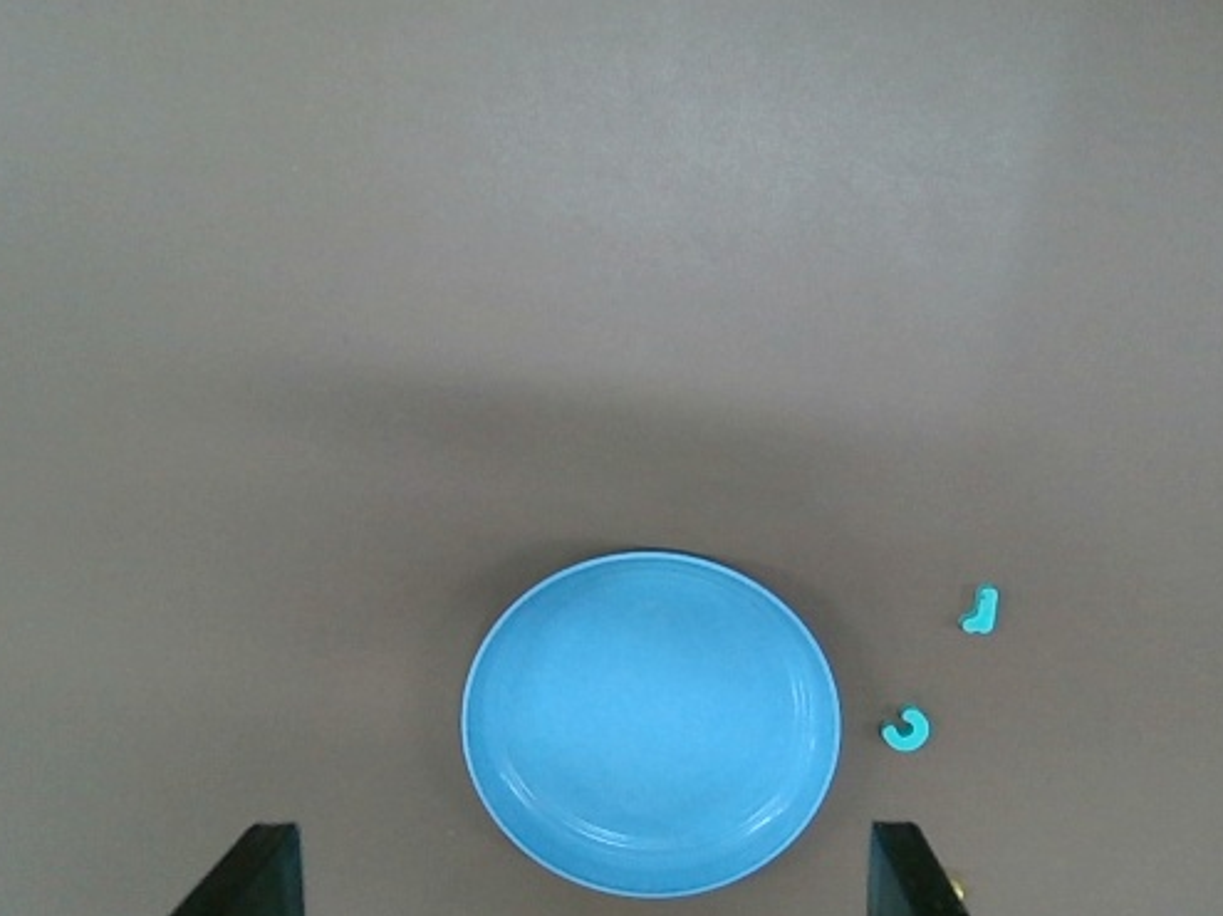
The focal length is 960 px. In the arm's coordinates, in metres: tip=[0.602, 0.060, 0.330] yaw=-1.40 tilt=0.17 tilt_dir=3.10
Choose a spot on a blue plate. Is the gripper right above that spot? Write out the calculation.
Blue plate: at (649, 716)
Where the gripper would land: (651, 439)
Error right in the image ≈ -0.004 m
Error up in the image ≈ -0.152 m
Image right, in the arm's axes = (cos(yaw), sin(yaw)) = (cos(-1.40), sin(-1.40)) = (0.170, -0.985)
Image up, in the arm's axes = (-sin(yaw), cos(yaw)) = (0.985, 0.170)
Move = error right * image right + error up * image up = -0.004 * (0.170, -0.985) + (-0.152) * (0.985, 0.170) = (-0.150, -0.022) m
Target = tip + move = (0.602, 0.060) + (-0.150, -0.022) = (0.452, 0.038) m
Length of the move = sqrt((-0.150)^2 + (-0.022)^2) = 0.152 m
Lined up (within 0.02 m)? 0.152 >= 0.02, so no
